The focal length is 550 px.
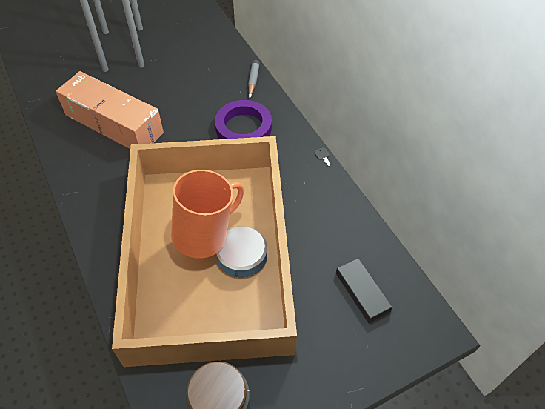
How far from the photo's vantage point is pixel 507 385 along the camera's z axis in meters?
1.441

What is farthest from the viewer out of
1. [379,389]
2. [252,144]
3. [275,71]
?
[275,71]

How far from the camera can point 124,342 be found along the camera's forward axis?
776 millimetres

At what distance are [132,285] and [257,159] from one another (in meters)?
0.329

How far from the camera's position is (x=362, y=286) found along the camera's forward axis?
2.913ft

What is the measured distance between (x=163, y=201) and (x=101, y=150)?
18.7 centimetres

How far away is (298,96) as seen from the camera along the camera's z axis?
176.9 centimetres

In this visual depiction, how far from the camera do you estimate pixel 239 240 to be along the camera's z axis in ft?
3.008

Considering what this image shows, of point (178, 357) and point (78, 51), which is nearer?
point (178, 357)

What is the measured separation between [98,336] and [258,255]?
816 mm

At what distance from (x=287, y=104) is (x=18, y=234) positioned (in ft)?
3.389

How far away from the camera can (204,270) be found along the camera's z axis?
92.4 centimetres

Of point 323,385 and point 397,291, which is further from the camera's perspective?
point 397,291

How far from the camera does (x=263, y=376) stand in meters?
0.824

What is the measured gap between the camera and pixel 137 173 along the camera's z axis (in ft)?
3.171

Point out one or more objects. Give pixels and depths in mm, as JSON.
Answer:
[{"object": "mug", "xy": [202, 198], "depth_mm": 906}, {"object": "jar", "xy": [218, 398], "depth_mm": 685}, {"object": "box", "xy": [363, 290], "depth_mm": 883}]

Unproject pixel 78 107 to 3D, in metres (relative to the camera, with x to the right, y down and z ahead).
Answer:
(-0.379, -0.190, 1.075)

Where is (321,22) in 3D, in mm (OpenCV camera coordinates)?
(126, -472, 1443)
